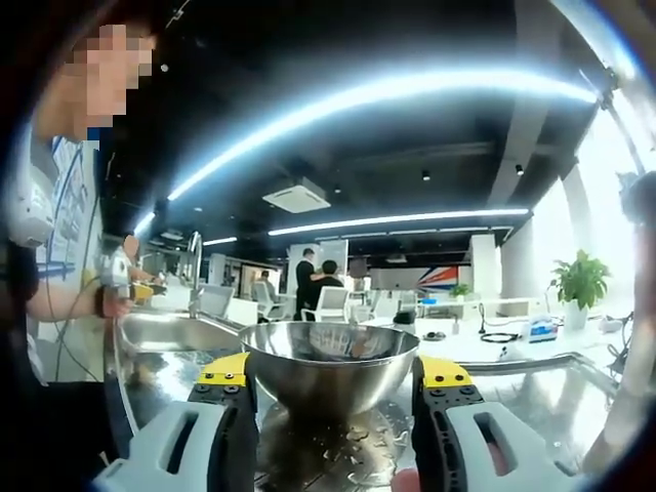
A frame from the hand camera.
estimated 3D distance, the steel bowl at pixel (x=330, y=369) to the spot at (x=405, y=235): 5.2 m
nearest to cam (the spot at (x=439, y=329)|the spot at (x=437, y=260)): The spot at (x=439, y=329)
